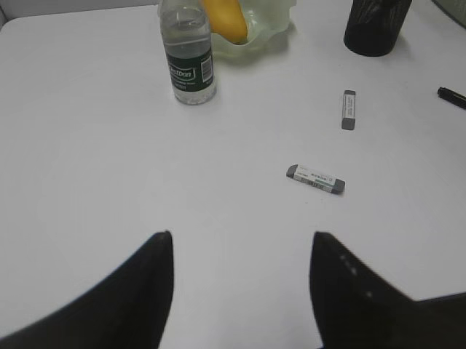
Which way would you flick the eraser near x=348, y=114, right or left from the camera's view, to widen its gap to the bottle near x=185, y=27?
right
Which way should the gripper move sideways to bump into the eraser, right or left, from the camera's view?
right
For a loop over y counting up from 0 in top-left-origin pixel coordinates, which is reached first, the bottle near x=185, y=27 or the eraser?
the bottle
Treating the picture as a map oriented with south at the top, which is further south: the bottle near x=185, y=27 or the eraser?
the bottle
